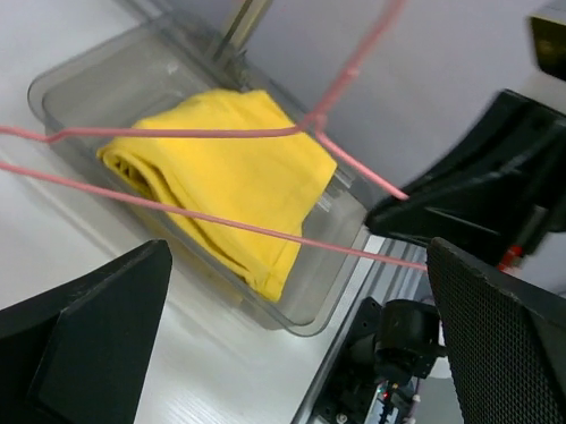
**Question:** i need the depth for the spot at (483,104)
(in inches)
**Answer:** Approximately 24.4 in.

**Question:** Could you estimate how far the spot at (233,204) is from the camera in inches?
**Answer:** I'd estimate 22.6 in.

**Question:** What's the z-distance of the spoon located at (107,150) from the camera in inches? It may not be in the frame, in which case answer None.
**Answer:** None

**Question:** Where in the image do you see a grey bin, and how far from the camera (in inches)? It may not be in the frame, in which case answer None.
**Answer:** (93,74), 21.4 in

